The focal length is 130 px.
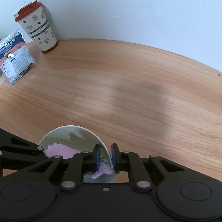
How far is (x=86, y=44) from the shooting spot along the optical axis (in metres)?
0.327

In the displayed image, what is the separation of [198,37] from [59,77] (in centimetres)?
34.3

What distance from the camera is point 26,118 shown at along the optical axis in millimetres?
259

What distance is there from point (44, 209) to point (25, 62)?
0.413 m

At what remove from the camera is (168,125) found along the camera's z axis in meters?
0.201

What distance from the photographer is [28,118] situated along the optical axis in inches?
10.12

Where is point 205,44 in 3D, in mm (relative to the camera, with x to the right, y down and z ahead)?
(211, -152, 194)

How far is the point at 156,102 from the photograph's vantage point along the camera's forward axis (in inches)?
8.73

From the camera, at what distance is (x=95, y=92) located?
0.251 m

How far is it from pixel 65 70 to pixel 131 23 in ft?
0.660

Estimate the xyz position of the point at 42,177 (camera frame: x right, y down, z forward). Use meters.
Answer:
(-0.037, 0.036, 0.055)

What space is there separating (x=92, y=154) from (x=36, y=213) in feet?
0.253

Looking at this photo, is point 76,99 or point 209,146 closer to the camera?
point 209,146

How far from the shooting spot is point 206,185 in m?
0.040

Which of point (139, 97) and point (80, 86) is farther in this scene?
point (80, 86)

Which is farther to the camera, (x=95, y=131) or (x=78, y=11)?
(x=78, y=11)

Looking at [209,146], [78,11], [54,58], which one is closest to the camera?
[209,146]

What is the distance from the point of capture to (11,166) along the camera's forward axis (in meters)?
0.091

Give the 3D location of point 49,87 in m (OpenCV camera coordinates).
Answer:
(-0.152, -0.060, 0.283)

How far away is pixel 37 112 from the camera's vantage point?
258 mm

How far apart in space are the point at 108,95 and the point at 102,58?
108 millimetres

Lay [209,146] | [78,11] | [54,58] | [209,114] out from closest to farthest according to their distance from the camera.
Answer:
[209,146] → [209,114] → [78,11] → [54,58]

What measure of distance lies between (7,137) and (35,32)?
317 millimetres
